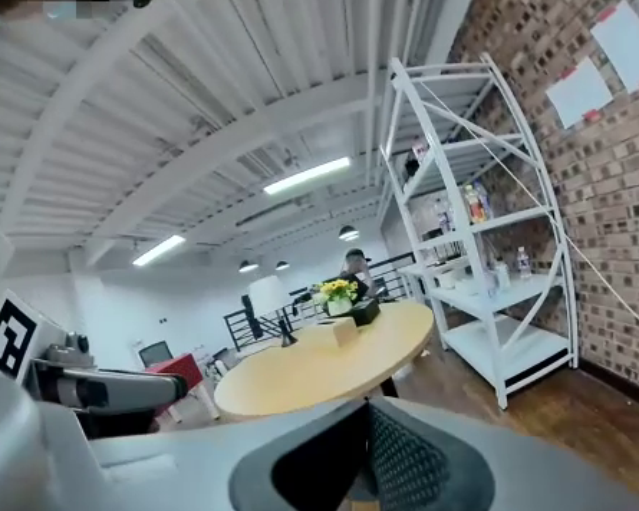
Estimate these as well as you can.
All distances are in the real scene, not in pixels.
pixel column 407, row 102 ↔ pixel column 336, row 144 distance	217.5 centimeters.
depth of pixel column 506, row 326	114.9 centimeters.
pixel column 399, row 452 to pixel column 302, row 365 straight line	70.5 centimeters.
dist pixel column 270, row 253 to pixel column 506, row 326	454.4 centimeters.
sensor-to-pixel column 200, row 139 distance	219.8 centimeters.
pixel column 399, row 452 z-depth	5.9 centimeters.
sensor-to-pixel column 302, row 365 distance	69.1 centimeters.
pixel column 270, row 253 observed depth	493.4 centimeters.
